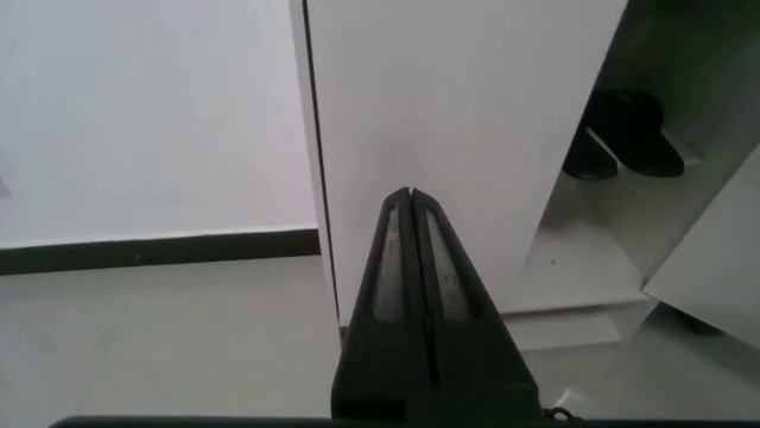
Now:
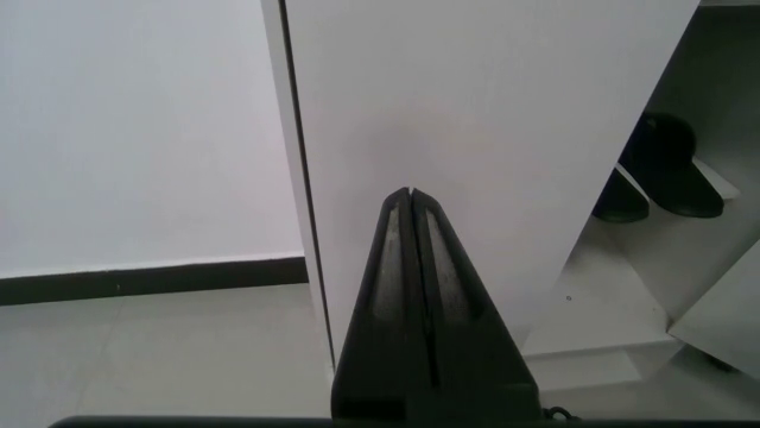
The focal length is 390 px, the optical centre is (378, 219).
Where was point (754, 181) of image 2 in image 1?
[711, 146]
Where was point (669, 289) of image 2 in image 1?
[643, 251]
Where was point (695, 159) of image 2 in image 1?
[663, 130]
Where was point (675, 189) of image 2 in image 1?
[642, 153]
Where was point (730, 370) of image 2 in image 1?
[702, 331]
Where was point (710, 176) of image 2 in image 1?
[676, 144]
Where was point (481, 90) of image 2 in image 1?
[464, 49]
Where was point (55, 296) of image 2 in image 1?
[78, 265]
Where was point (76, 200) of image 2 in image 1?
[102, 171]
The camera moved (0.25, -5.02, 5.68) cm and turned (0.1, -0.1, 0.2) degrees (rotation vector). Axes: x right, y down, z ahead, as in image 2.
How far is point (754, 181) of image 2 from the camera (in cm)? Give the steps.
Same point in image 1: (711, 146)
Lens distortion: small
With the camera's turn undone = (711, 146) rotated by (-0.1, 0.1, -0.2) degrees = (712, 145)
Parallax in x = 712 - 754 = -42 px
Pixels from centre = 712 - 378 = 334 px
Depth = (focal length * move right - pixels from centre * move ahead) / parallax = (390 * 0.25 - 334 * 5.68) / (-42) = (97.5 - 1897.12) / (-42) = -1799.62 / (-42) = 42.8 cm
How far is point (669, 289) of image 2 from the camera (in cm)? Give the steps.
Same point in image 1: (643, 251)
Lens distortion: small
With the camera's turn undone = (643, 251) rotated by (-0.1, 0.1, -0.2) degrees = (644, 251)
Parallax in y = 251 - 289 = -38 px
Pixels from centre = 251 - 219 = 32 px
Depth = (focal length * move down - pixels from centre * move ahead) / parallax = (390 * (-5.02) - 32 * 5.68) / (-38) = (-1957.8 - 181.76) / (-38) = -2139.56 / (-38) = 56.3 cm
